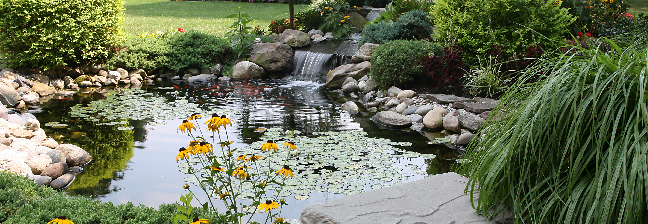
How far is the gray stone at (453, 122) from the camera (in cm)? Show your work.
Edges: (456, 110), (456, 133)
True span ≈ 30.7 cm
Span in the image = 133 - 110 = 23 px
Focal length ≈ 400 px
Depth = focal length × true span / span in the image = 400 × 30.7 / 23 = 533.9 cm
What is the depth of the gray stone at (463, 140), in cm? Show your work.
Edges: (455, 143), (474, 134)
True span ≈ 25.1 cm
Span in the image = √((474 - 455)² + (143 - 134)²) = 21 px
Depth = focal length × true span / span in the image = 400 × 25.1 / 21 = 478.1 cm
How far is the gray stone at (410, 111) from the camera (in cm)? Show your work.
Edges: (402, 112), (418, 107)
True span ≈ 24.3 cm
Span in the image = √((418 - 402)² + (112 - 107)²) = 17 px
Depth = focal length × true span / span in the image = 400 × 24.3 / 17 = 571.8 cm
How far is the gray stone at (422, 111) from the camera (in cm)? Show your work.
Edges: (414, 113), (432, 107)
True span ≈ 28.4 cm
Span in the image = √((432 - 414)² + (113 - 107)²) = 19 px
Depth = focal length × true span / span in the image = 400 × 28.4 / 19 = 597.9 cm
